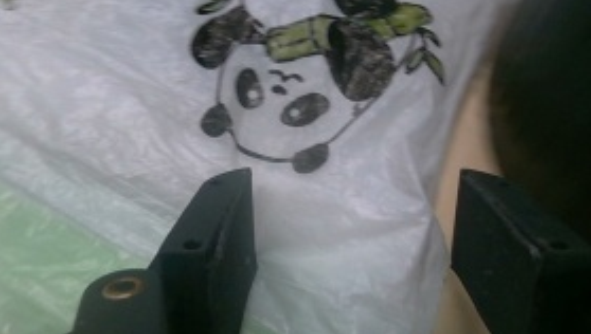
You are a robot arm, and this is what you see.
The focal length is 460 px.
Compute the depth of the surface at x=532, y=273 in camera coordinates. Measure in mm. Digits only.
70
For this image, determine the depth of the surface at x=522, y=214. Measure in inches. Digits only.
3.1
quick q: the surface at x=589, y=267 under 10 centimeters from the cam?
Yes.
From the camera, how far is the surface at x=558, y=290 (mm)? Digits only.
69
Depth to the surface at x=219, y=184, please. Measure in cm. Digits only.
9.5
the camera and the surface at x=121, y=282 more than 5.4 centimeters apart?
Yes.
